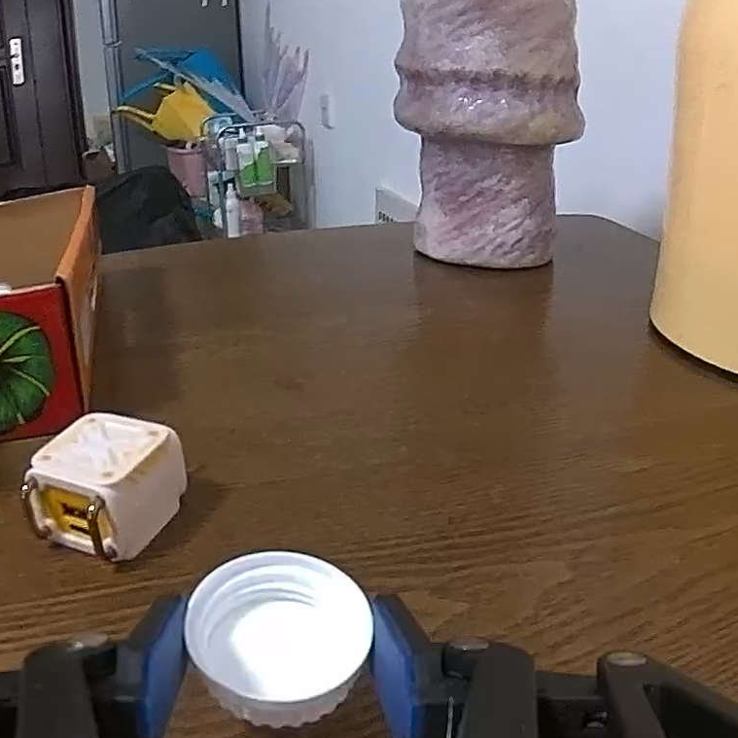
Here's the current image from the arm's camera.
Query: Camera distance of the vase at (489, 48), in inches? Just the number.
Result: 15.7
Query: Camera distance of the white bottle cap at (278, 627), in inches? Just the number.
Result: 5.0
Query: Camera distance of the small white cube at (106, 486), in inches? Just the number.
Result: 8.9
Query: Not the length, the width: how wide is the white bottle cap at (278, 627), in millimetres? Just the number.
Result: 32
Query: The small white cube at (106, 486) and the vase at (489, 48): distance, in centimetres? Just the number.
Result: 36.9
